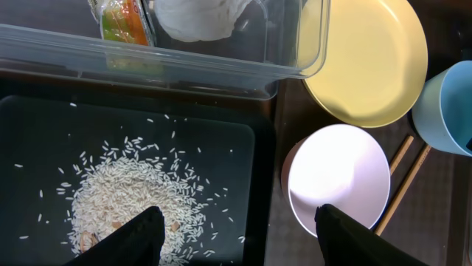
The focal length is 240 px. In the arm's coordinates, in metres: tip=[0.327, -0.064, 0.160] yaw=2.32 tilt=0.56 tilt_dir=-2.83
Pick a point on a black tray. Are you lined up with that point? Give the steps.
Black tray: at (40, 119)
Spot straight below the gripper: (197, 172)
Offset right in the picture ≈ -0.147 m
Offset up in the picture ≈ 0.052 m
Picture right, in the arm's axes = (cos(yaw), sin(yaw)) = (cos(2.32), sin(2.32)) = (-0.681, 0.732)
Picture up, in the arm's axes = (-sin(yaw), cos(yaw)) = (-0.732, -0.681)
Move = offset right * picture right + offset up * picture up = -0.147 * (-0.681, 0.732) + 0.052 * (-0.732, -0.681) = (0.062, -0.143) m
Goal = tip + move = (0.327, -0.064) + (0.062, -0.143) = (0.389, -0.207) m
Distance to move = sqrt(0.062^2 + (-0.143)^2) = 0.156 m
Lined up (within 0.02 m)? 0.156 >= 0.02, so no
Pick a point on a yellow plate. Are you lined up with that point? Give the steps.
Yellow plate: at (366, 85)
Spot straight below the gripper: (197, 172)
Offset right in the picture ≈ 0.211 m
Offset up in the picture ≈ 0.107 m
Picture right, in the arm's axes = (cos(yaw), sin(yaw)) = (cos(2.32), sin(2.32)) = (-0.681, 0.732)
Picture up, in the arm's axes = (-sin(yaw), cos(yaw)) = (-0.732, -0.681)
Move = offset right * picture right + offset up * picture up = 0.211 * (-0.681, 0.732) + 0.107 * (-0.732, -0.681) = (-0.222, 0.082) m
Goal = tip + move = (0.327, -0.064) + (-0.222, 0.082) = (0.105, 0.018) m
Distance to move = sqrt((-0.222)^2 + 0.082^2) = 0.237 m
Lined up (within 0.02 m)? 0.237 >= 0.02, so no
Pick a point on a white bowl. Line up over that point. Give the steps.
White bowl: at (340, 171)
Spot straight below the gripper: (197, 172)
Offset right in the picture ≈ 0.169 m
Offset up in the picture ≈ -0.002 m
Picture right, in the arm's axes = (cos(yaw), sin(yaw)) = (cos(2.32), sin(2.32)) = (-0.681, 0.732)
Picture up, in the arm's axes = (-sin(yaw), cos(yaw)) = (-0.732, -0.681)
Move = offset right * picture right + offset up * picture up = 0.169 * (-0.681, 0.732) + (-0.002) * (-0.732, -0.681) = (-0.114, 0.125) m
Goal = tip + move = (0.327, -0.064) + (-0.114, 0.125) = (0.213, 0.061) m
Distance to move = sqrt((-0.114)^2 + 0.125^2) = 0.169 m
Lined up already (within 0.02 m)? 0.169 >= 0.02, so no
